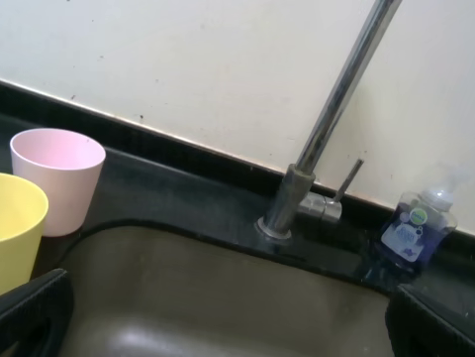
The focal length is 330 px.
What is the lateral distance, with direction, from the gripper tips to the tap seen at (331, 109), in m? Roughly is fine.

About 0.11 m right, I think.

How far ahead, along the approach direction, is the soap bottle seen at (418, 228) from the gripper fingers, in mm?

Around 292 mm forward.

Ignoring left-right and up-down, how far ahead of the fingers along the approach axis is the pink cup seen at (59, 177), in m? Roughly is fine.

Still 0.17 m.

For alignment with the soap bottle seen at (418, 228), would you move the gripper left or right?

Going by the photo, right.

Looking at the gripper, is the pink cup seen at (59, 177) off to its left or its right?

Going by the photo, left.

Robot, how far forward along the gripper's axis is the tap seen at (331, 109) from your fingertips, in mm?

290 mm along the approach axis.

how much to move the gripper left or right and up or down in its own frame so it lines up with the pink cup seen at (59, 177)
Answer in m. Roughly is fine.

In the gripper's own frame, pointing the fingers straight at the pink cup seen at (59, 177) calls for a shift of 0.15 m left and 0.05 m down.

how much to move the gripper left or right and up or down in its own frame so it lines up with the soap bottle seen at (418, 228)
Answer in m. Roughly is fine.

Move the gripper 0.25 m right and 0.19 m down.

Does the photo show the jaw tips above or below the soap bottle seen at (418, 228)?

In the photo, the jaw tips are below the soap bottle seen at (418, 228).

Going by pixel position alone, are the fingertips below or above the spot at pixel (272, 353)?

The fingertips appear above the spot at pixel (272, 353) in the photo.

